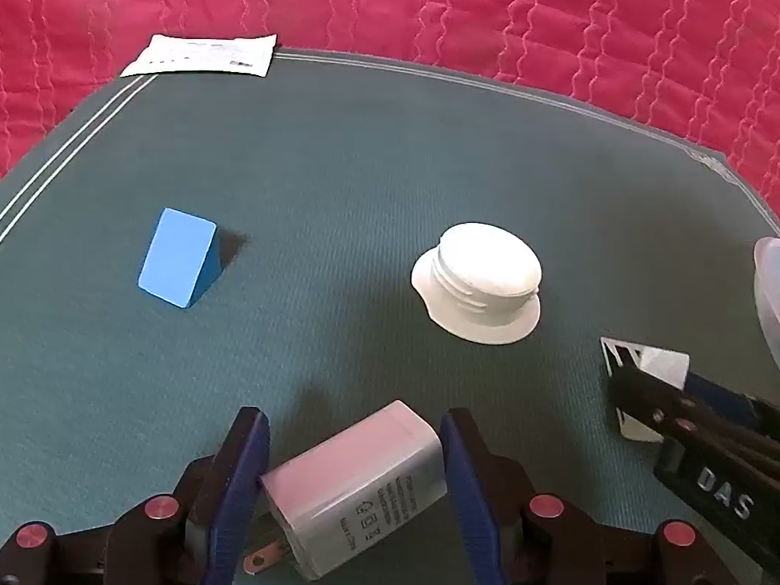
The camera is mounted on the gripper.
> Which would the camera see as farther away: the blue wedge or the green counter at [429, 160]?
The green counter.
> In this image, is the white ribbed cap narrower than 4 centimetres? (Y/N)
N.
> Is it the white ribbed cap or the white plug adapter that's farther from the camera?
The white ribbed cap.
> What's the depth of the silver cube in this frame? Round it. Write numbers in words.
Seventeen centimetres.
